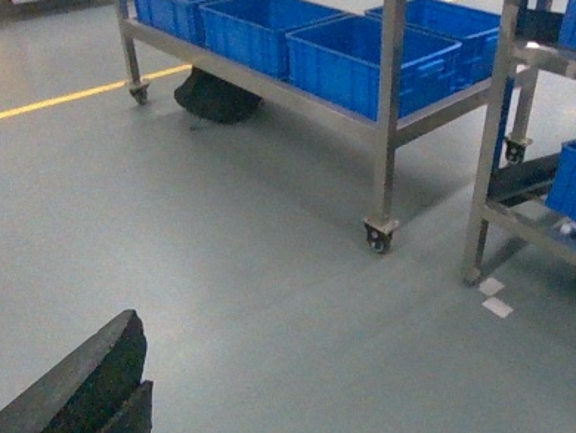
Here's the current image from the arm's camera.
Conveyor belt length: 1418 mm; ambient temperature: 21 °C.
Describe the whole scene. Metal racks holding blue plastic bins stand on a smooth grey-green floor. A dark, rumpled object lies under the rack at the back, and two small pale patches are on the floor near the right-hand rack. Part of a dark gripper shows at the lower left.
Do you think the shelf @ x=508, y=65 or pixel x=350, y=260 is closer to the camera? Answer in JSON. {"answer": "shelf @ x=508, y=65"}
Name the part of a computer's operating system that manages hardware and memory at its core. The kernel
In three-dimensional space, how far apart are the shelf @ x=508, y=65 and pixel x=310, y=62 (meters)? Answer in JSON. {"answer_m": 0.63}
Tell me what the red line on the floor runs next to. The line on the floor is yellow, not red, and it runs toward the wheeled rack at the back.
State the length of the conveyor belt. The conveyor belt is 1418 mm long.
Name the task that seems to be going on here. Unclear, perhaps moving around a storage area
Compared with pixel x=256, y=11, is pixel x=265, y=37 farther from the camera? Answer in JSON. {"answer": false}
